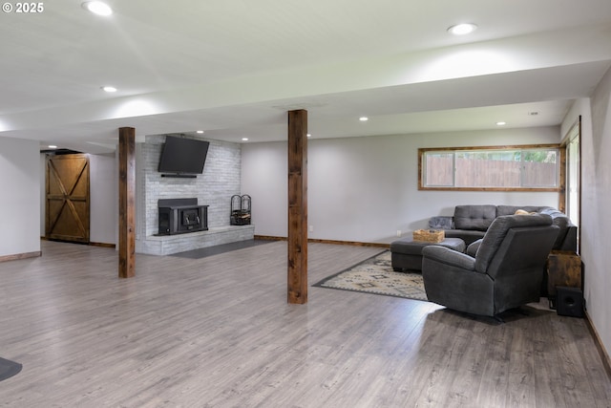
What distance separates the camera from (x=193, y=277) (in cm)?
587

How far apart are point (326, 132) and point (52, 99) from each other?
5012mm

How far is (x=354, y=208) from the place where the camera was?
9375mm

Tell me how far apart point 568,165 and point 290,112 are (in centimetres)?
570

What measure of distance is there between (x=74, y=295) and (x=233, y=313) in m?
2.15

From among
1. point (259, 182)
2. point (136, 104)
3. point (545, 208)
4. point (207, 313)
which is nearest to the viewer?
point (207, 313)

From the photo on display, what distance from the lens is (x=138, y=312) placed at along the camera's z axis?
4.21 meters

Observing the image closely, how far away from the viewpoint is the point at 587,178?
395 centimetres

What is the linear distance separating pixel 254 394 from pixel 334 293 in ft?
8.32

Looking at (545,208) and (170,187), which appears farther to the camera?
(170,187)

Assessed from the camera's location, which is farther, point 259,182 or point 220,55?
point 259,182

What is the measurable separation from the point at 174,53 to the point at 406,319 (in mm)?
3307

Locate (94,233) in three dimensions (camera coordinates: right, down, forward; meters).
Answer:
(-4.91, 0.69, 9.35)

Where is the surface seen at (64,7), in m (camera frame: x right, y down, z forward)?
(-1.58, -1.29, 2.64)

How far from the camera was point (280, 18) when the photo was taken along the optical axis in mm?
2822

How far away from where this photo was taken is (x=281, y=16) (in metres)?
2.79

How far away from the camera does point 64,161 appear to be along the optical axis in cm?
991

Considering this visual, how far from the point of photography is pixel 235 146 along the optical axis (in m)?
10.5

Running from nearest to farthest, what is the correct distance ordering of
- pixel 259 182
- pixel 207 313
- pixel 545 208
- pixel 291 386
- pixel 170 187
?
pixel 291 386 < pixel 207 313 < pixel 545 208 < pixel 170 187 < pixel 259 182

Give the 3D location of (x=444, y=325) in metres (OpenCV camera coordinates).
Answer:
(1.32, 1.15, 3.83)

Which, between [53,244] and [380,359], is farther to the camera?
[53,244]

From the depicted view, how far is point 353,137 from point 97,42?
667cm

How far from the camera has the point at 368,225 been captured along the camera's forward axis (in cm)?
922
